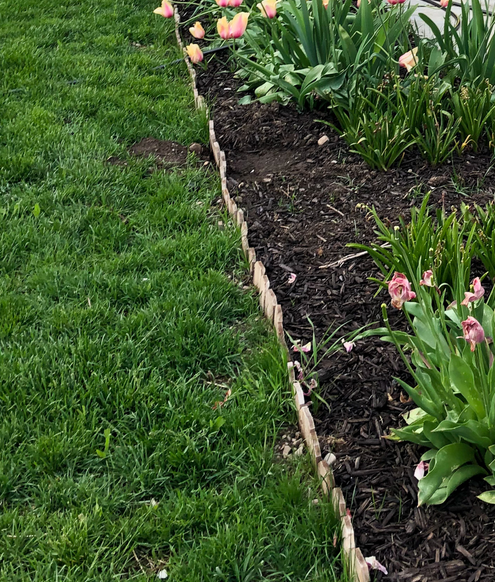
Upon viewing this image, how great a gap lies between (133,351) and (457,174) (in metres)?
1.50

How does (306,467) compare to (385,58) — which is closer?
(306,467)

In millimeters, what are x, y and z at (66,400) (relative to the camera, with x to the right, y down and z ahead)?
(-498, 300, 2485)

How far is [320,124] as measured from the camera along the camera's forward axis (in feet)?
13.1

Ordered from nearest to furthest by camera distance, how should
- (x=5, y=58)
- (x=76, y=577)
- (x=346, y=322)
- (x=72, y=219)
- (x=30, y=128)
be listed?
(x=76, y=577) → (x=346, y=322) → (x=72, y=219) → (x=30, y=128) → (x=5, y=58)

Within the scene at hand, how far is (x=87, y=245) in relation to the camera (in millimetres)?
3286

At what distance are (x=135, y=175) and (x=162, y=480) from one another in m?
1.85

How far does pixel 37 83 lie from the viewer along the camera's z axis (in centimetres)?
470

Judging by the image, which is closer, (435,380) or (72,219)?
(435,380)

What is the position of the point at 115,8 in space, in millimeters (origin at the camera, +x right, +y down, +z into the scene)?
(-900, -1921, 5986)

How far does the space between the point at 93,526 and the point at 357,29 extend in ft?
8.87

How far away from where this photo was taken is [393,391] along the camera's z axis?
2.39m

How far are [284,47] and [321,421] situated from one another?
2.28 m

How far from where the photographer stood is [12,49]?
5103 millimetres

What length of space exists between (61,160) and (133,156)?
0.32 meters

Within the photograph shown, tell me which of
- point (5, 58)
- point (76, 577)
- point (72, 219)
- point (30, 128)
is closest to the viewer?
point (76, 577)

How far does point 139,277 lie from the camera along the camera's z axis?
3089 mm

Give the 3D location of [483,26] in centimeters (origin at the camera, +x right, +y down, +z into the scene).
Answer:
(101, -113, 373)

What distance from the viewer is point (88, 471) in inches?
90.5

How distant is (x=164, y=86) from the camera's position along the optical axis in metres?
4.74

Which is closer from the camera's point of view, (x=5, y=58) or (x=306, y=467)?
(x=306, y=467)

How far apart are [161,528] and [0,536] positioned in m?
0.37

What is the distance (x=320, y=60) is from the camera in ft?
13.0
